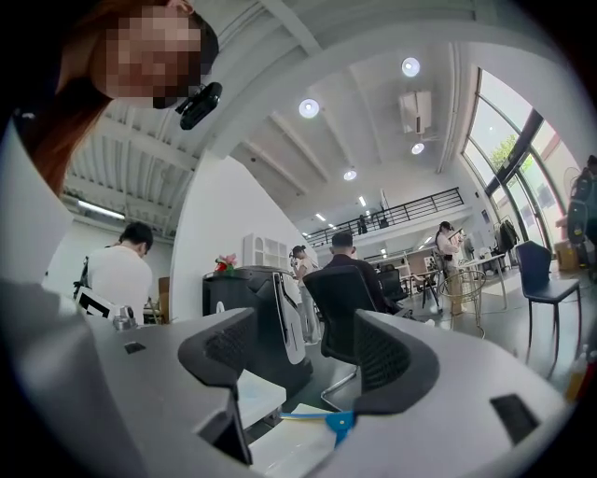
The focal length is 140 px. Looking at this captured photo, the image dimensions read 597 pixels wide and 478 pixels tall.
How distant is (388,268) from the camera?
3361mm

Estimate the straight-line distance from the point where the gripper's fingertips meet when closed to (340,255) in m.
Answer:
0.986

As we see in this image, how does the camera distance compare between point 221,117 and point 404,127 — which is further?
point 404,127

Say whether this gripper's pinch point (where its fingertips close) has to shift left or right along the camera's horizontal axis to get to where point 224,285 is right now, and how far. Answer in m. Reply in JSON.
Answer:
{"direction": "left", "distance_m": 0.557}

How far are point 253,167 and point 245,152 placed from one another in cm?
76.6

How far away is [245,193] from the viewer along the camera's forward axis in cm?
284.2

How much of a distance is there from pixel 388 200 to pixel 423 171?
83.67 inches

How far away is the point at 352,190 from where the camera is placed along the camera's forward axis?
634.1 centimetres

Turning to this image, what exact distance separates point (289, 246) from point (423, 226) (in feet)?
17.350

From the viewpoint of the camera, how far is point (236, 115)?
1.042m

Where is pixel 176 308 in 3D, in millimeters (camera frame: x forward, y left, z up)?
(793, 927, -514)

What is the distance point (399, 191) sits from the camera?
209.93 inches

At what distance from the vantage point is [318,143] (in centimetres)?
497.7

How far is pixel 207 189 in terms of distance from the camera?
126.3 cm

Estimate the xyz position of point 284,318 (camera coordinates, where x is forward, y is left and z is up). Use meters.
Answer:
(1.028, 0.132, -0.623)

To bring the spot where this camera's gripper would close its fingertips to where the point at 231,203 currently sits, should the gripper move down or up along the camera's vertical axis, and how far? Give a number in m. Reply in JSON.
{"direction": "up", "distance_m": 0.738}

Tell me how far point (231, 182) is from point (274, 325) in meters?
2.682

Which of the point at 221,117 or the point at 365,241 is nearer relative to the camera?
the point at 221,117

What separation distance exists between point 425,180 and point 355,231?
3.949 m

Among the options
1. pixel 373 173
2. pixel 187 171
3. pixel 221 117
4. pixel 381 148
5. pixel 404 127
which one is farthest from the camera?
pixel 373 173

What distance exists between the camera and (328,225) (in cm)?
722.7

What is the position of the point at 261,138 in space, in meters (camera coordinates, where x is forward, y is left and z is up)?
(4.485, 1.448, 3.744)

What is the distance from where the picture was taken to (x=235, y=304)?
85.8cm

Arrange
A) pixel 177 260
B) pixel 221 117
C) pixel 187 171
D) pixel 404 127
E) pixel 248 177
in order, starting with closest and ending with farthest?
pixel 177 260 → pixel 221 117 → pixel 187 171 → pixel 248 177 → pixel 404 127

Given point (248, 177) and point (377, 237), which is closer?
point (248, 177)

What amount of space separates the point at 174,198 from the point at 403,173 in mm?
7862

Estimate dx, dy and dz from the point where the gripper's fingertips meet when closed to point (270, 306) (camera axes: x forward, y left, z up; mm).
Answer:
(864, 219, -438)
